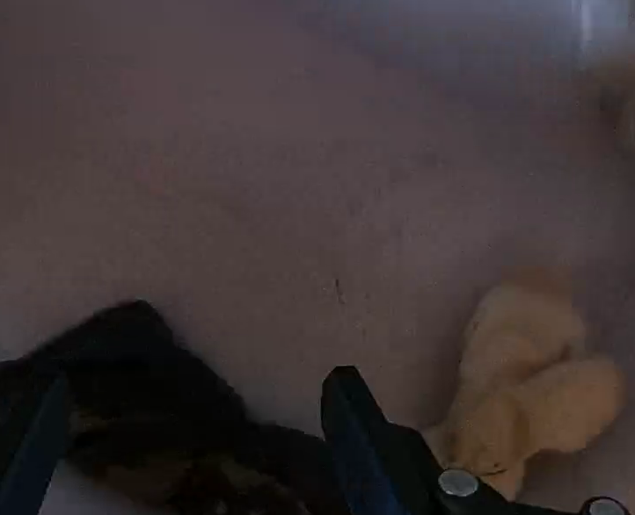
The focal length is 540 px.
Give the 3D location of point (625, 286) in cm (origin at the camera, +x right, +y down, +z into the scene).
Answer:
(13.9, 1.4, 21.4)

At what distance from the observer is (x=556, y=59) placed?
199 mm

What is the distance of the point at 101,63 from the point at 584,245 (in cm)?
20.7

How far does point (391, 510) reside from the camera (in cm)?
8.1

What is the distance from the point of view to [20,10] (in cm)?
17.4

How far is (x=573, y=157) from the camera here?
0.675ft

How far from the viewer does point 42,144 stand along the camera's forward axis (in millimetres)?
183

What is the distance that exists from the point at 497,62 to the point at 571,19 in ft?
0.146

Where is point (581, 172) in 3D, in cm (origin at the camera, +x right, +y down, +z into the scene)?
(11.3, -3.3, 20.7)

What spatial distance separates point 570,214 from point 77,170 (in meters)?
0.197

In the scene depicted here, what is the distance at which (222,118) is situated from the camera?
0.189 metres

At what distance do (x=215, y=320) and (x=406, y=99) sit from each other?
0.358ft

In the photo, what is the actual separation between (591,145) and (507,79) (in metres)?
0.047

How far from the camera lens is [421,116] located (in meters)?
0.197

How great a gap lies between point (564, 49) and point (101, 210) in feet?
0.650

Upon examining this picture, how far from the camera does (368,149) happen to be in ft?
0.645

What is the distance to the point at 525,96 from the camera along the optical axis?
0.200 meters

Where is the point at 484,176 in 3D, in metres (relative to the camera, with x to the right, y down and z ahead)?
(0.066, -0.030, 0.202)
